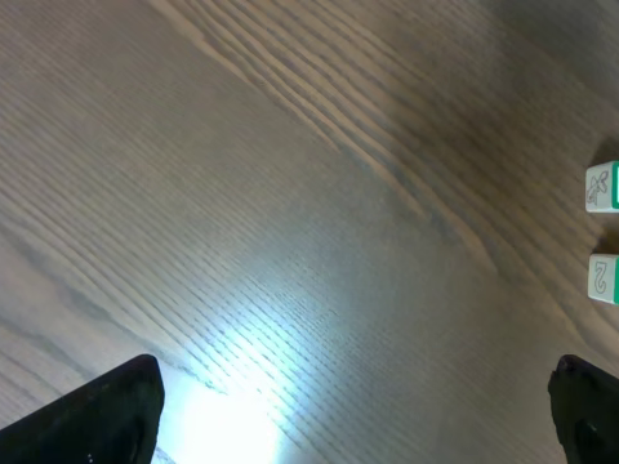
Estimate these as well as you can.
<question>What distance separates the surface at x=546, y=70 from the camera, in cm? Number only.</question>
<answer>27.5</answer>
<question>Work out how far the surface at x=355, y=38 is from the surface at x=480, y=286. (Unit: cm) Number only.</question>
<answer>19.5</answer>
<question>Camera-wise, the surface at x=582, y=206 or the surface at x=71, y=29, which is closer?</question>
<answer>surface at x=582, y=206</answer>
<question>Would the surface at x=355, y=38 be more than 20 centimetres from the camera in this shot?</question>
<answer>yes</answer>
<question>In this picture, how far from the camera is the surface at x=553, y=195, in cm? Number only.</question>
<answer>27.3</answer>
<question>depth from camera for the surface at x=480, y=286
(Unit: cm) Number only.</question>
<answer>27.9</answer>
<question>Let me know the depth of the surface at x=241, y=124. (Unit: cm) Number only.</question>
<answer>30.1</answer>
